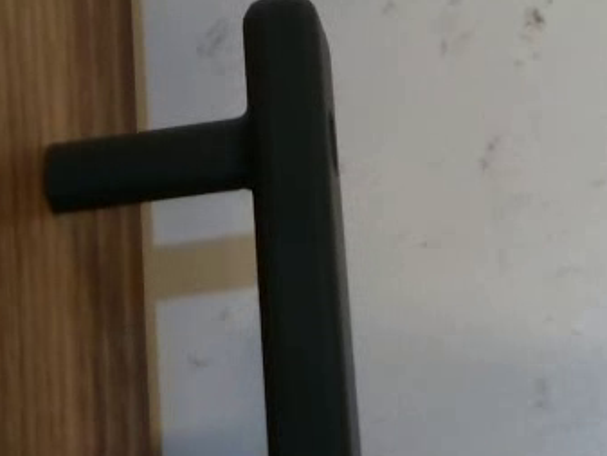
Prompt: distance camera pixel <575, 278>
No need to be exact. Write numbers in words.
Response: two hundred sixty-six millimetres

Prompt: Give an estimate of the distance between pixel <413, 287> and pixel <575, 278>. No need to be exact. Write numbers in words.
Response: forty millimetres

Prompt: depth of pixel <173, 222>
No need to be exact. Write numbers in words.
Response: two hundred ninety-eight millimetres

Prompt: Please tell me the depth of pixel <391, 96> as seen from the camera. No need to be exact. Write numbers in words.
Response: two hundred ninety-two millimetres

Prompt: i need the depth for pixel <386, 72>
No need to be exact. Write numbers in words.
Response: two hundred ninety-four millimetres

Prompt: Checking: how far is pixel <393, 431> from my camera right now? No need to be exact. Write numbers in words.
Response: two hundred sixty-eight millimetres

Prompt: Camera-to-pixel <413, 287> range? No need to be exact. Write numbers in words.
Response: two hundred seventy-six millimetres

